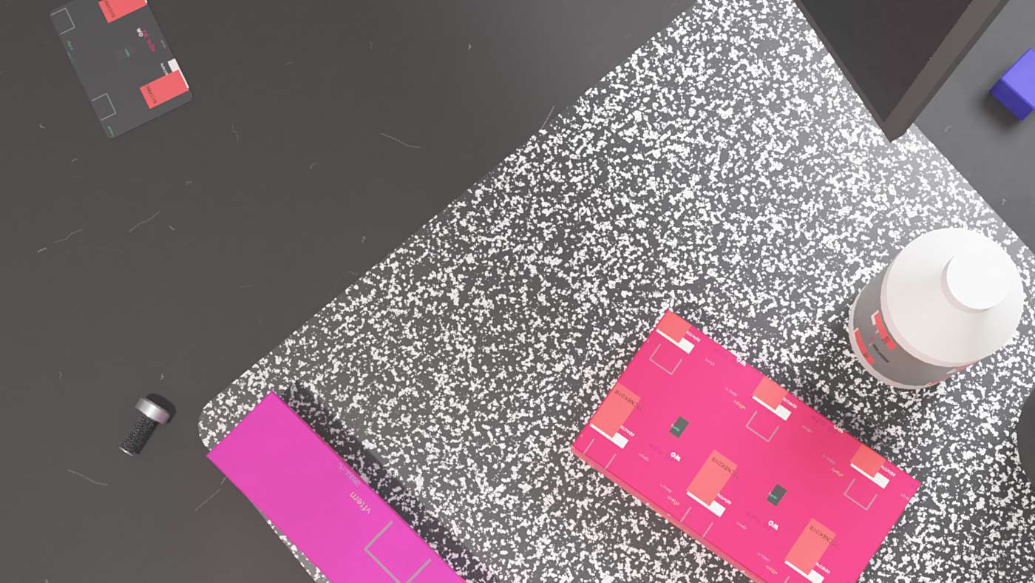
If I'm looking through this camera, how far away is the box seen at 742,462?
0.914 meters

Depth to the surface at 162,98, please.
0.990 meters

In this picture, how far from the camera is the surface at 760,547?
0.906 meters

